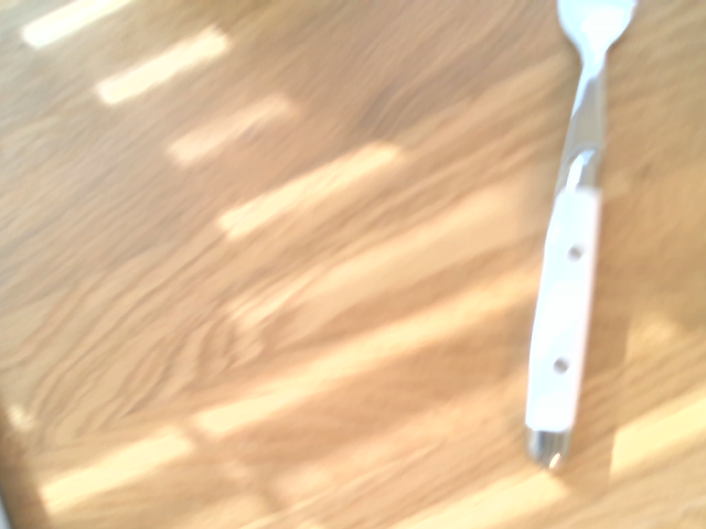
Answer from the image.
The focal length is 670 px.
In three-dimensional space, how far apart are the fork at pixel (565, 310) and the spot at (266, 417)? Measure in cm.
Roughly 10 cm.
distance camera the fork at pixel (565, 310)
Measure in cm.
I'd say 20 cm.
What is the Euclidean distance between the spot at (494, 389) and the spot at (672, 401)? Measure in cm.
My estimate is 6 cm.
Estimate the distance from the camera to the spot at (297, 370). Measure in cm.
About 23 cm from the camera.
